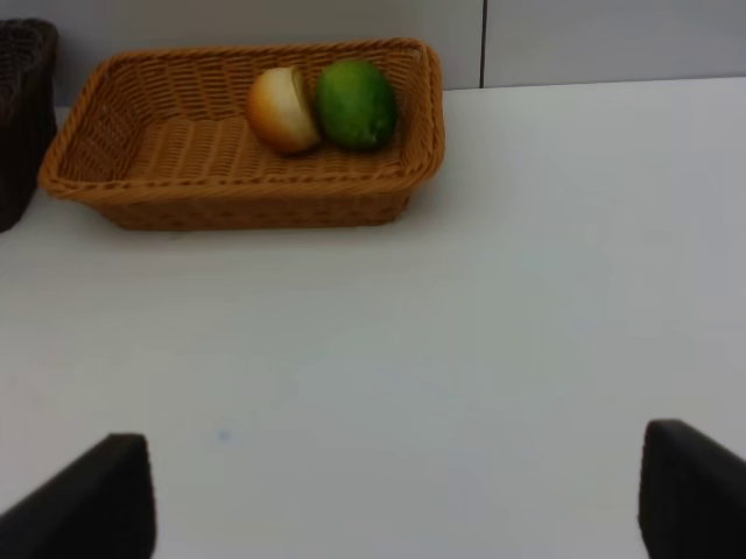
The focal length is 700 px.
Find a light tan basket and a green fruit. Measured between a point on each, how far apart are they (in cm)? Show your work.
Light tan basket: at (176, 163), depth ≈ 56.9 cm
Green fruit: at (356, 103), depth ≈ 52.2 cm
Gap across the image ≈ 15.0 cm
Depth gap = 56.9 - 52.2 = 4.7 cm
Distance = sqrt(gap across the image^2 + depth gap^2) = sqrt(15.0^2 + 4.7^2) = 15.7 cm
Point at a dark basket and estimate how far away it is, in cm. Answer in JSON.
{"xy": [18, 118], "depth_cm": 50.4}
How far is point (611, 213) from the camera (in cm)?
50.3
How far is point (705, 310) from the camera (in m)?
0.44
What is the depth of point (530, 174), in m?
0.54
